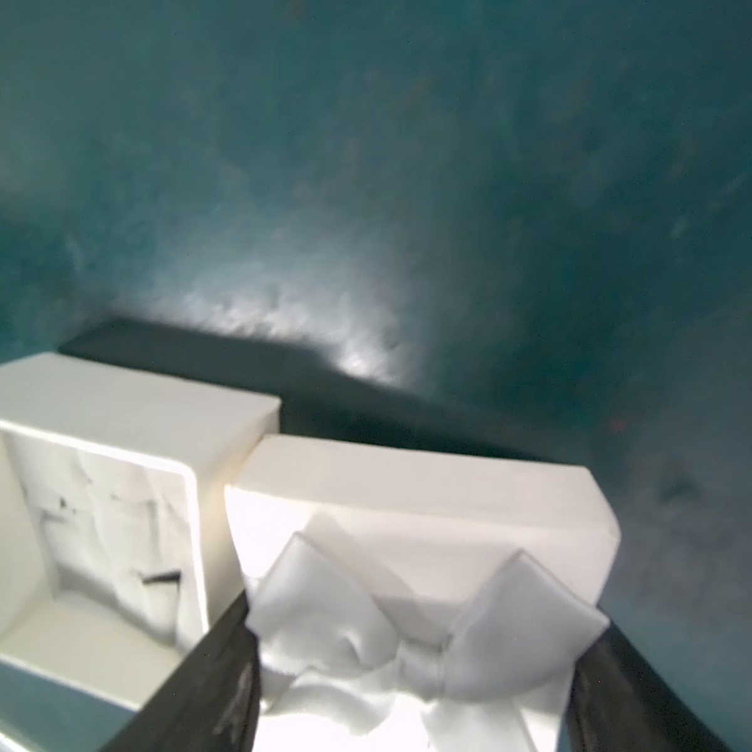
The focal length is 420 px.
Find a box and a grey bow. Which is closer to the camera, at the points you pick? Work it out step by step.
Box: pixel (84, 521), depth ≈ 11.8 cm
Grey bow: pixel (514, 617), depth ≈ 6.9 cm
Depths: 6.9 < 11.8
Answer: grey bow
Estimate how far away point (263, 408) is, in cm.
10.2
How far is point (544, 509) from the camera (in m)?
0.07
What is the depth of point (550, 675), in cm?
7.1
